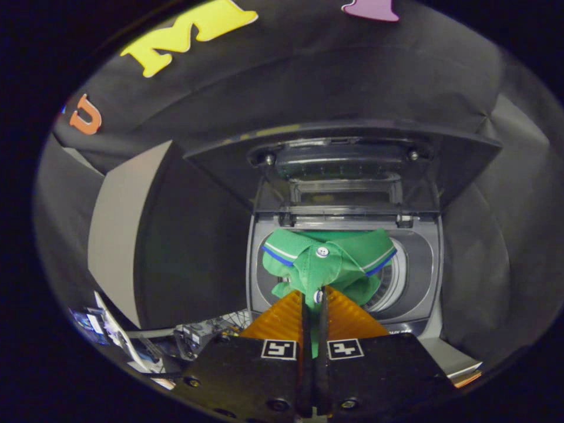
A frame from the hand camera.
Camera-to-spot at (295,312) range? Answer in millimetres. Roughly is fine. 99
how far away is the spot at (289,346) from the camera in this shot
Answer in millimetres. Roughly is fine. 58
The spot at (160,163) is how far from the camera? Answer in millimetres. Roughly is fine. 238
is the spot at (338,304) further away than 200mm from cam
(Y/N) N
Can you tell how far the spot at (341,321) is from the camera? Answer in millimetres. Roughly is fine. 83
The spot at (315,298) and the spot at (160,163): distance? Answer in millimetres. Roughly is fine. 290
